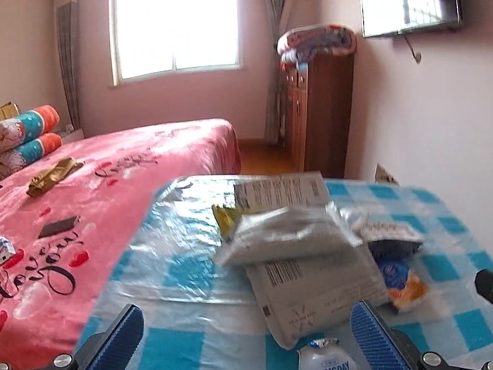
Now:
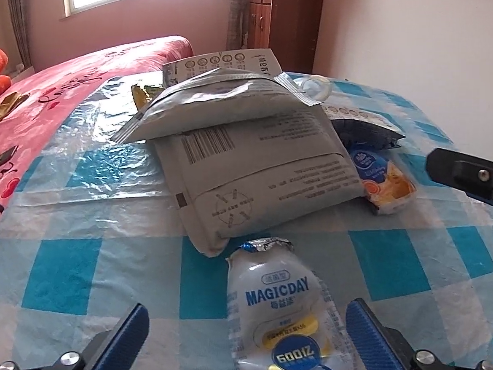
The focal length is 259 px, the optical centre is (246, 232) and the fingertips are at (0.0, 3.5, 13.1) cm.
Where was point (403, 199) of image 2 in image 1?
[418, 300]
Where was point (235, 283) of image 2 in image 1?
[305, 366]
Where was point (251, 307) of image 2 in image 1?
out of view
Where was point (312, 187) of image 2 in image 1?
[353, 301]
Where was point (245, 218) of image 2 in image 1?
[310, 325]
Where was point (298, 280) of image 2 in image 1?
[343, 364]
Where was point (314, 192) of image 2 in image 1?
[355, 305]
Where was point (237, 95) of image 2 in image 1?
[305, 237]
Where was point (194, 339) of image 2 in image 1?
out of view
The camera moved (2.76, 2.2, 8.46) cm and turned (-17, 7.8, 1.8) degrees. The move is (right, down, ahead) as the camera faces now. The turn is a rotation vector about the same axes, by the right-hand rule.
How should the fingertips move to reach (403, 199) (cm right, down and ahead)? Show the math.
Same point in image 1: (418, 300)
Lens distortion: too large to triangulate
Depth ≈ 18.6 cm
Right of the camera ≈ 13.1 cm
Down from the camera ≈ -2.7 cm
From the fingertips = (right, down, depth) - fingertips = (13.1, -2.7, 18.6) - (0.0, 3.5, 13.1) = (13.1, -6.2, 5.5) cm
Would the fingertips close on that exact spot? no
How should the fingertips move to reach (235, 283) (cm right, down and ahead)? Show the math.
Same point in image 1: (305, 366)
Lens distortion: too large to triangulate
Depth ≈ 12.4 cm
Right of the camera = (x - centre x) · depth / focal length = (235 - 246) · 12.4 / 259 = -0.5 cm
Down from the camera = (y - centre y) · depth / focal length = (283 - 232) · 12.4 / 259 = 2.4 cm
From the fingertips = (right, down, depth) - fingertips = (-0.5, 2.4, 12.4) - (0.0, 3.5, 13.1) = (-0.5, -1.1, -0.7) cm
Would the fingertips close on that exact spot? maybe
